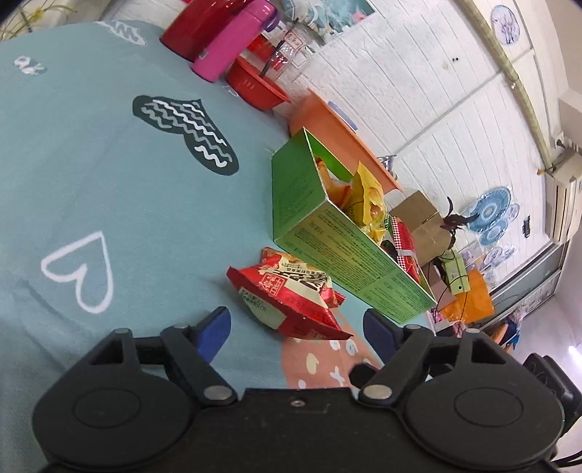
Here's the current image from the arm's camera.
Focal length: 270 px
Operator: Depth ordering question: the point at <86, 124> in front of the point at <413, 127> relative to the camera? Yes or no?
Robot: Yes.
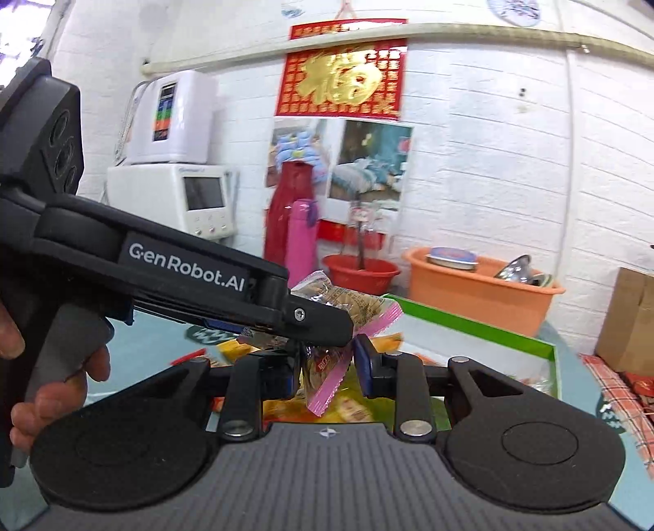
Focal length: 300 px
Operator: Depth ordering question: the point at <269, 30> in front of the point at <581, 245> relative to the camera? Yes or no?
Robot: No.
